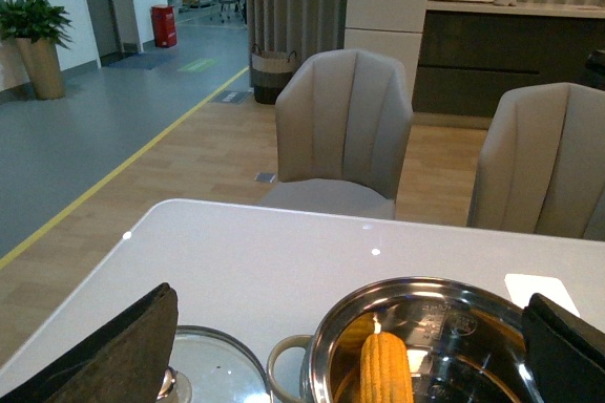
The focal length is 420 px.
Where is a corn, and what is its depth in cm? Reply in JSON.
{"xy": [387, 396], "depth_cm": 34.9}
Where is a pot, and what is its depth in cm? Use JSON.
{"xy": [477, 401], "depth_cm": 41.8}
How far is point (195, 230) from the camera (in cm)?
77.3
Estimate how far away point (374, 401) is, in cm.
34.8
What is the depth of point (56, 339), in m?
0.543
